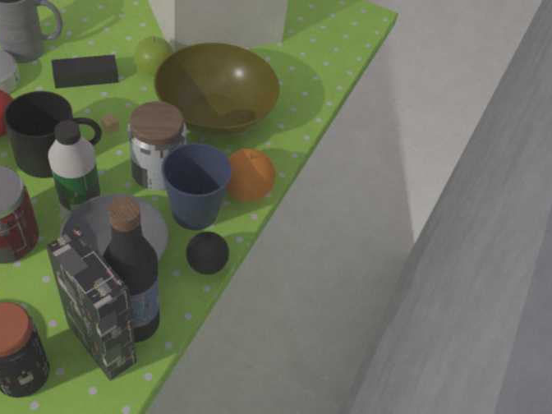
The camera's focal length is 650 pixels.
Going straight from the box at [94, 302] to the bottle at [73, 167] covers 9.7 inches.
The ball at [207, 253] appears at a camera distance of 32.1 inches.
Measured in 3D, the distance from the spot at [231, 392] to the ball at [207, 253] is 29.6 inches.
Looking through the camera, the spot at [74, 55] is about 42.6 inches away.
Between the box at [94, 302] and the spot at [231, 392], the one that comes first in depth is the box at [94, 302].
